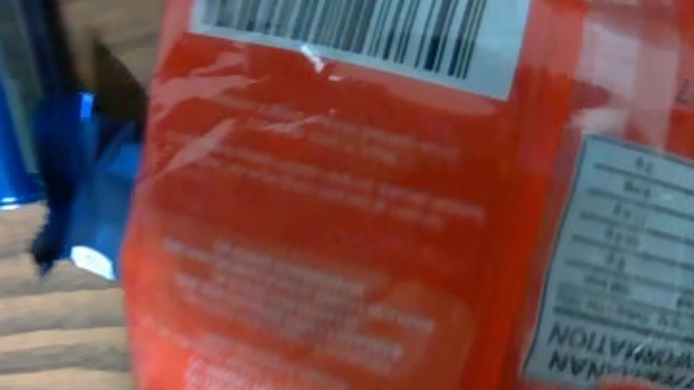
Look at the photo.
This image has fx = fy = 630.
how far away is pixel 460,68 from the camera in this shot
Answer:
0.076 m, roughly.
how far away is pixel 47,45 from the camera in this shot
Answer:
0.131 m, roughly.
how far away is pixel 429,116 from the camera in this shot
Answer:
0.076 m, roughly.
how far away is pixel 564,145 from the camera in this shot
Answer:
0.073 m, roughly.
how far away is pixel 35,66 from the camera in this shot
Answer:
0.127 m, roughly.
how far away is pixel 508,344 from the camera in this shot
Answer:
0.076 m, roughly.
